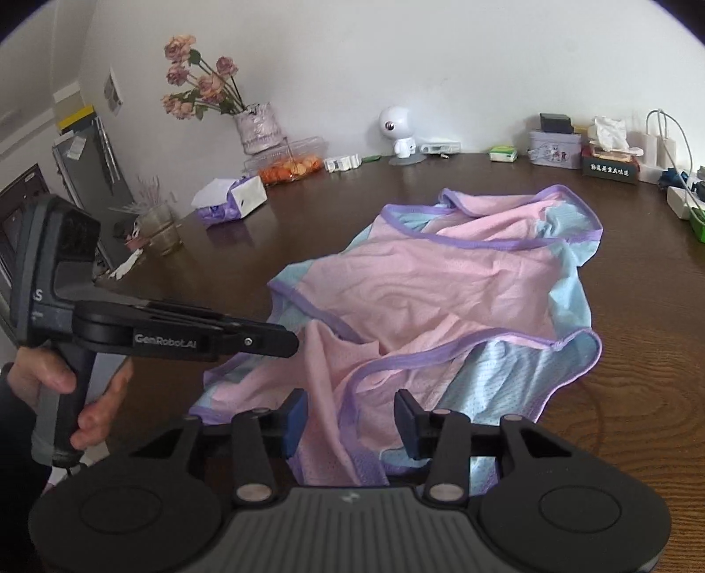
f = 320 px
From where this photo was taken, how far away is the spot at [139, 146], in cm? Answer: 176.0 centimetres
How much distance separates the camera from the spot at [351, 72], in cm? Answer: 66.5 centimetres
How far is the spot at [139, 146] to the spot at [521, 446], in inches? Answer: 103.6 inches
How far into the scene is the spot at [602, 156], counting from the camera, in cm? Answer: 37.6 centimetres
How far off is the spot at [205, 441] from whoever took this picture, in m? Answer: 0.081 metres
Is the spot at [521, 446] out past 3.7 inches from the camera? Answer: no
